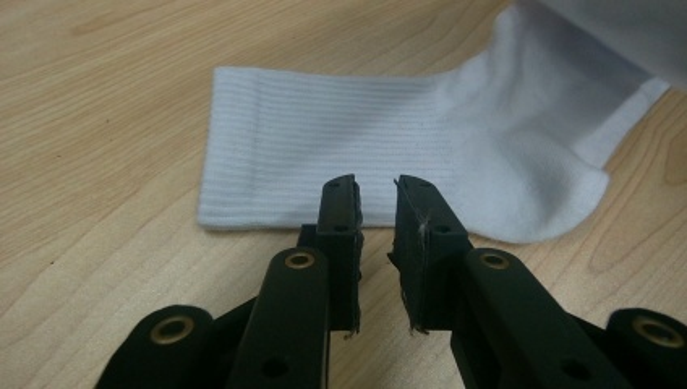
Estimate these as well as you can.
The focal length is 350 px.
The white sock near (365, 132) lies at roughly 14.6 cm from the camera.
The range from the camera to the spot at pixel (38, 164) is 13.6 cm.
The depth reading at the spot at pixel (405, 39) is 17.4 cm.
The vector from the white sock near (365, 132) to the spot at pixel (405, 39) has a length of 6.2 cm.
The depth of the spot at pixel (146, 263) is 12.3 cm.
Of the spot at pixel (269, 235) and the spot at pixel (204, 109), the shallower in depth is the spot at pixel (269, 235).
